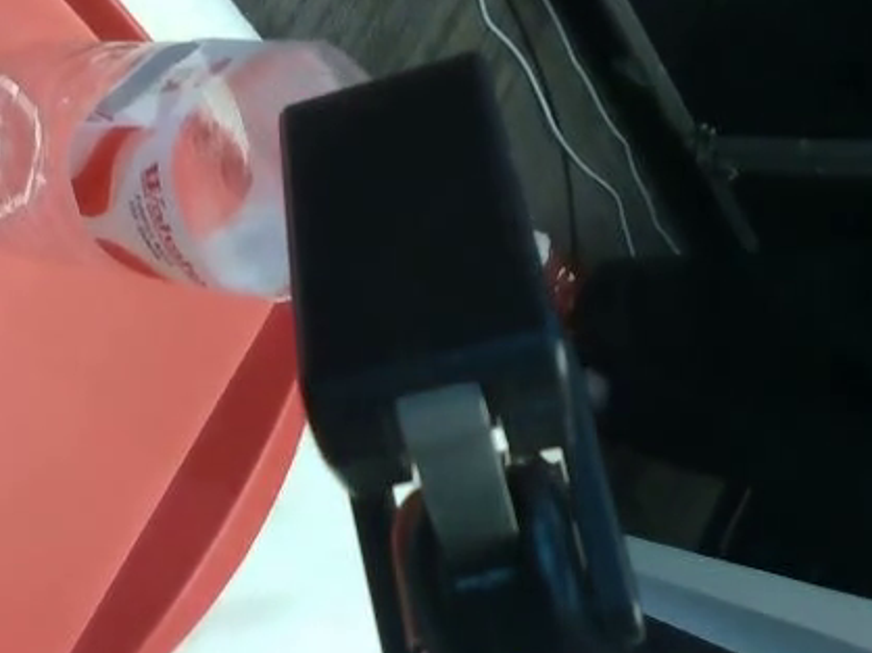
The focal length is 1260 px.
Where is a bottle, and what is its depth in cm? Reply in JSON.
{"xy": [132, 155], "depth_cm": 34.0}
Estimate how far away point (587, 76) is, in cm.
195.6
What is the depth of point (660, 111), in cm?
195.9
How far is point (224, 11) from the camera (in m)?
0.526
